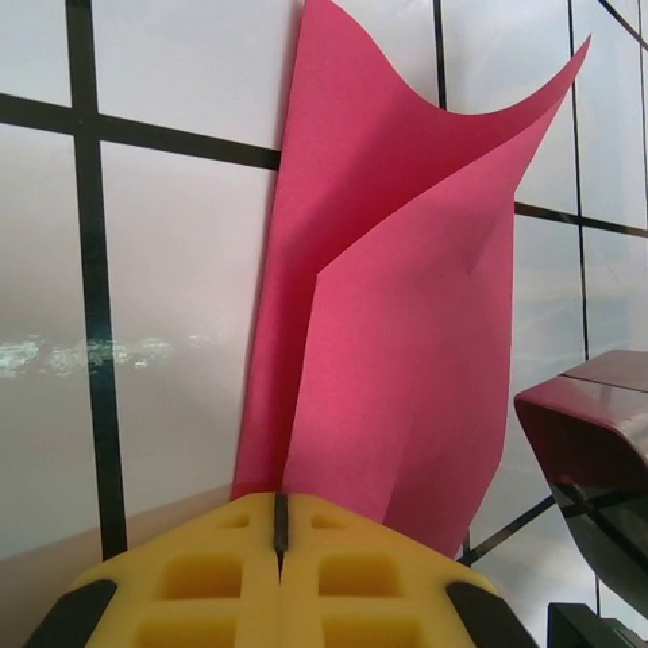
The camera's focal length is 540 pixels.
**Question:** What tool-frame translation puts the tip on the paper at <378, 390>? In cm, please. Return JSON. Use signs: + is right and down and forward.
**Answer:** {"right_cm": 2.1, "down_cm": -1.1, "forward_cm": 2.5}

